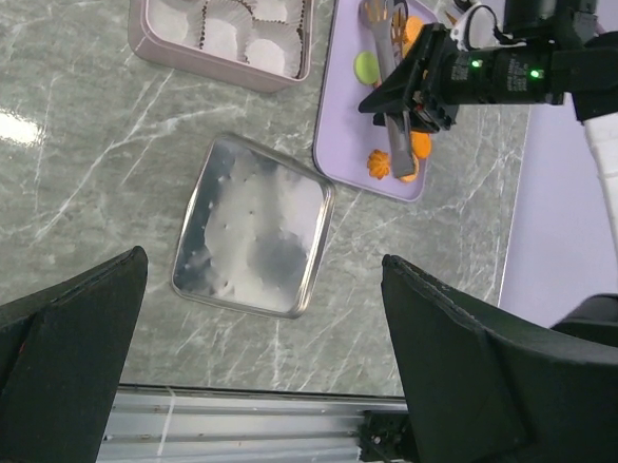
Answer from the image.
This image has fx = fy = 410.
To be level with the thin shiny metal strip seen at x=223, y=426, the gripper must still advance 2.7 cm.
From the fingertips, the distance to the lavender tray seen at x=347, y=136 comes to 44.2 cm.
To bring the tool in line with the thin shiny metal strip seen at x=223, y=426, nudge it left.
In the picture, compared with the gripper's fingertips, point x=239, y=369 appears lower.
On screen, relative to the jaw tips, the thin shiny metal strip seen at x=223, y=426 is lower.
